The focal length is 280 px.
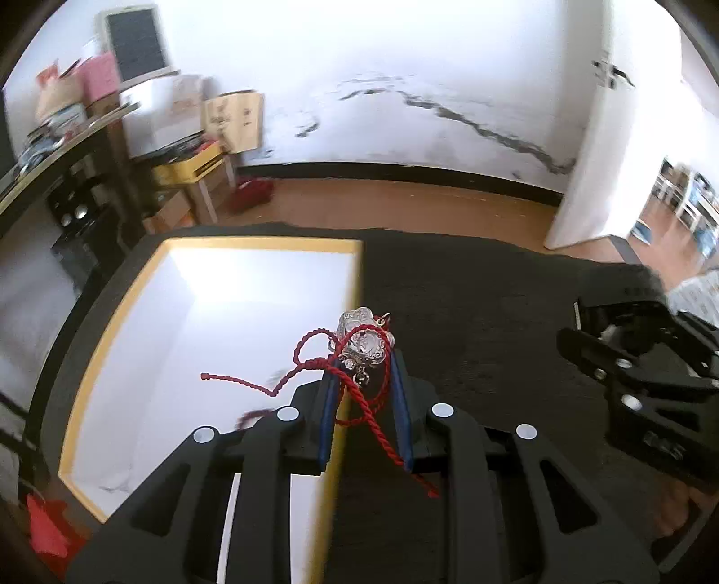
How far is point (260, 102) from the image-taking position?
3.796 feet

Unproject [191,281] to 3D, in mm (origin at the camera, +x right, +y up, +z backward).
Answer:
(-233, 13, -330)

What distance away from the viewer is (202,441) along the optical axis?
2.39 inches

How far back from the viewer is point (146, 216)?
0.907 meters

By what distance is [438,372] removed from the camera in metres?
0.285

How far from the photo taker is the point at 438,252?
415mm

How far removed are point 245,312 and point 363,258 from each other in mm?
185

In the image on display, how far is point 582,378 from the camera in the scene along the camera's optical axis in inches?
10.33

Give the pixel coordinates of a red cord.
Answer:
(372,421)

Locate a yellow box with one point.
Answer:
(107, 332)

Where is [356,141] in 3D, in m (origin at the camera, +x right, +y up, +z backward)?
(-0.024, 0.823, -1.356)

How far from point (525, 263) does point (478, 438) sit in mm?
427

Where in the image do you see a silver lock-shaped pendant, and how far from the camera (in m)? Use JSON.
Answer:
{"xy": [363, 341], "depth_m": 0.126}

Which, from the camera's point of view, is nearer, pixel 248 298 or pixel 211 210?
pixel 248 298

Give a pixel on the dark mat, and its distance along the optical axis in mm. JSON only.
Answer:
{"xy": [485, 306], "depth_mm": 344}

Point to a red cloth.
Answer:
(45, 529)

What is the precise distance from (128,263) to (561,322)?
30.29 inches

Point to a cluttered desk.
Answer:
(67, 134)

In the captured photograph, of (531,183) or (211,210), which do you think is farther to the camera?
(531,183)

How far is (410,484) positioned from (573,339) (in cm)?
19.2

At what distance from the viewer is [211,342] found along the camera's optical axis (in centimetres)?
30.2

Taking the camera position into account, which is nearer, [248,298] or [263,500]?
[263,500]

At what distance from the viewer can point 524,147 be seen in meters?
1.212
